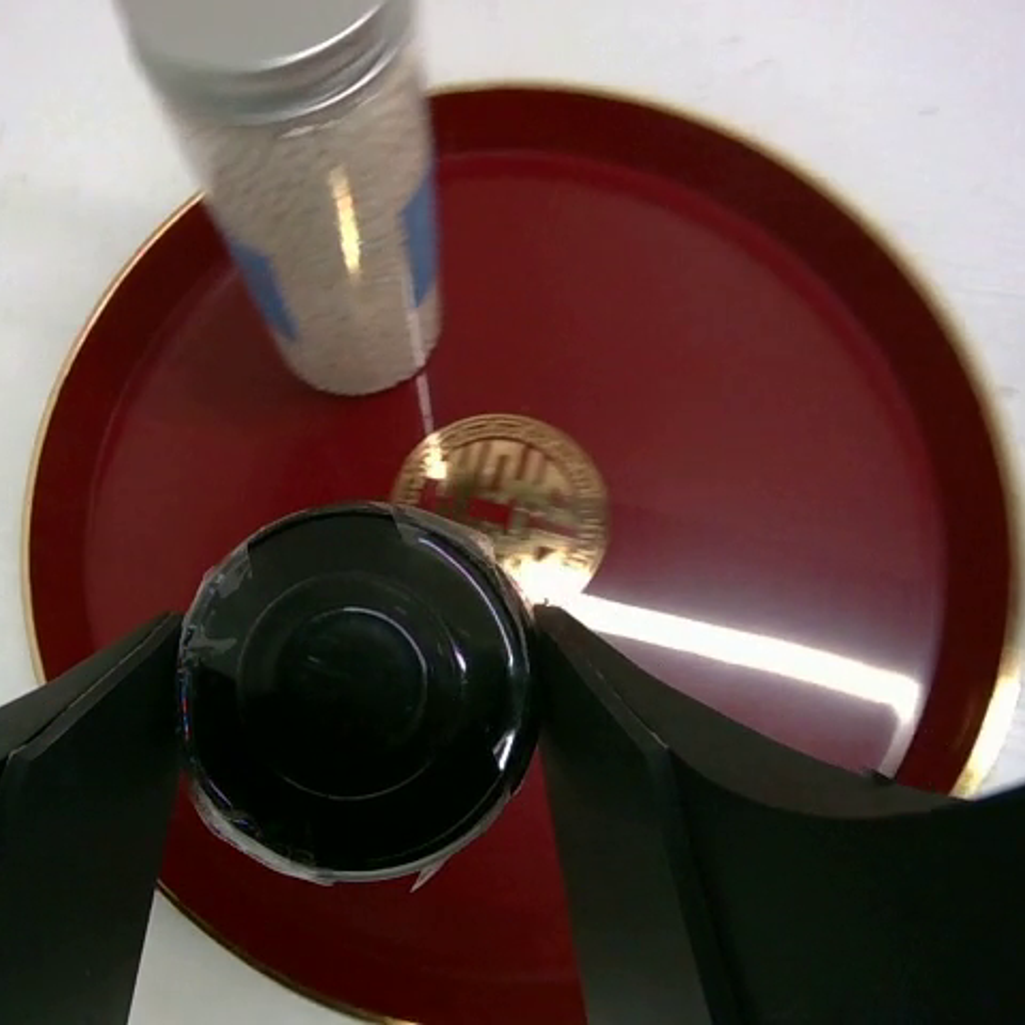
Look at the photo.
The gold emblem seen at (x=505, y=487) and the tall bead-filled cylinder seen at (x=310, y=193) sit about 0.13 m from each other.
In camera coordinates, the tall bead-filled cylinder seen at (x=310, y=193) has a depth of 0.18 m.
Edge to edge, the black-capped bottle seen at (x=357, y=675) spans 0.05 m.
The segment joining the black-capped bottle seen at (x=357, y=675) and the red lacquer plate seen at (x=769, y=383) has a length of 0.22 m.
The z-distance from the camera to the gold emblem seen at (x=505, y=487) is 0.28 m.
